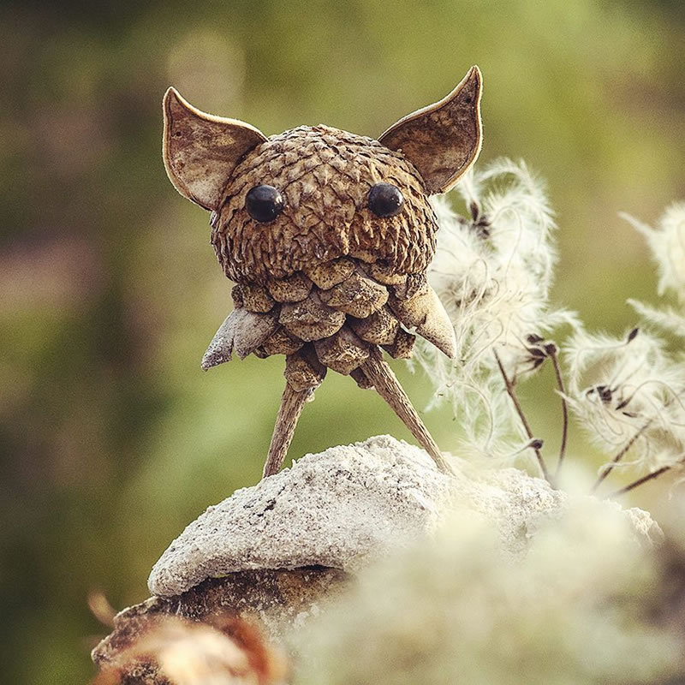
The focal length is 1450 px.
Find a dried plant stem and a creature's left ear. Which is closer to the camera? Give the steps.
Dried plant stem: pixel (521, 414), depth ≈ 24.6 cm
Creature's left ear: pixel (442, 134), depth ≈ 22.1 cm
Depths: 22.1 < 24.6
Closer to the camera: creature's left ear
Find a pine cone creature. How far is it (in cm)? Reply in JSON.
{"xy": [328, 241], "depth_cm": 20.8}
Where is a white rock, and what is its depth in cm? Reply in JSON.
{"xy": [354, 515], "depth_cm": 20.6}
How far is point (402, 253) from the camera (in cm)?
21.2
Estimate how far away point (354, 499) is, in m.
0.209
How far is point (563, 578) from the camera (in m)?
0.168
